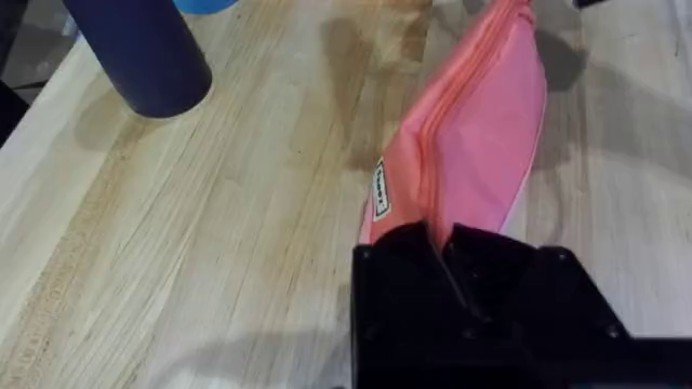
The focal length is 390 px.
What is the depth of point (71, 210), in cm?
28.9
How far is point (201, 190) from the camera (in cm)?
29.4
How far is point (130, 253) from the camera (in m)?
0.27
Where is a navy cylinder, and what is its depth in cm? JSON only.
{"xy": [135, 31], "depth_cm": 26.4}
